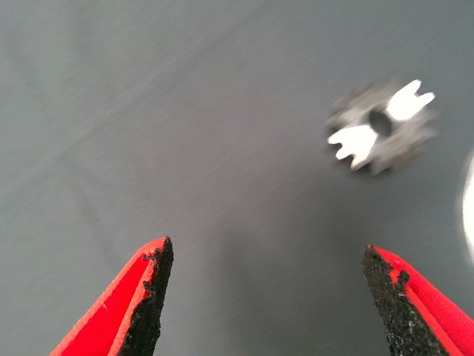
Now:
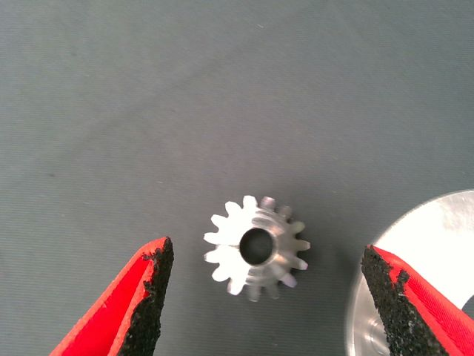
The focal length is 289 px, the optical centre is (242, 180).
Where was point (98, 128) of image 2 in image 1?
[209, 40]
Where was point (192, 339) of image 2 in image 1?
[311, 217]
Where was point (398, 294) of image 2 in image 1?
on the gripper
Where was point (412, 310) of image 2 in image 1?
on the gripper
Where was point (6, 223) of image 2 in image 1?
[138, 130]
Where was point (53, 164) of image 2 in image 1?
[172, 76]
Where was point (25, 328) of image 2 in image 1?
[166, 212]
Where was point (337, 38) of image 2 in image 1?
out of view
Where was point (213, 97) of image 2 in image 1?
[315, 0]
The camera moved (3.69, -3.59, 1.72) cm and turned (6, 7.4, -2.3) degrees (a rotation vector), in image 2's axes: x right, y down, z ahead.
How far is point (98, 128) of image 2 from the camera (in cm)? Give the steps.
Match in image 1: (209, 40)
Lens distortion: small
With the camera's turn undone = (209, 40) rotated by (-6, -7.4, 2.3) degrees = (178, 71)
Parallax in x = 178 - 98 = 80 px
Pixels from centre = 178 - 242 = -64 px
Depth = (focal length · move right - pixels from centre · move ahead) / parallax = (289 · 3.69 - (-64) · 1.72) / 80 = (1066.41 - (-110.08)) / 80 = 1176.49 / 80 = 14.7 cm
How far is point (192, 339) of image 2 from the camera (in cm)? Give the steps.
Match in image 1: (311, 217)
Lens distortion: small
With the camera's turn undone = (311, 217) rotated by (-6, -7.4, 2.3) degrees = (271, 249)
Parallax in y = 249 - 339 = -90 px
Pixels from centre = 249 - 180 = 69 px
Depth = (focal length · move down - pixels from centre · move ahead) / parallax = (289 · (-3.59) - 69 · 1.72) / (-90) = (-1037.51 - 118.68) / (-90) = -1156.19 / (-90) = 12.8 cm
